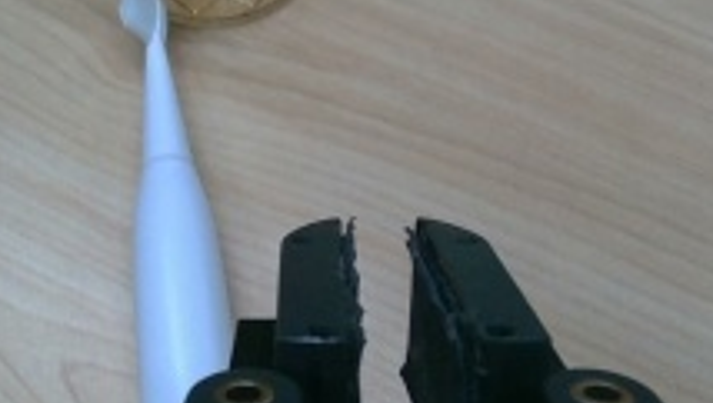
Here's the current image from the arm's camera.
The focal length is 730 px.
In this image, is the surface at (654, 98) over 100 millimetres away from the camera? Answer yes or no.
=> Yes
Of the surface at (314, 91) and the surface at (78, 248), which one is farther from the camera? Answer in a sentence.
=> Looking at the surface at (78, 248) and the surface at (314, 91), the one further back is the surface at (314, 91).
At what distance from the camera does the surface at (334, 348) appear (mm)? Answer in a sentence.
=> The camera's distance to the surface at (334, 348) comes out to 77 millimetres.
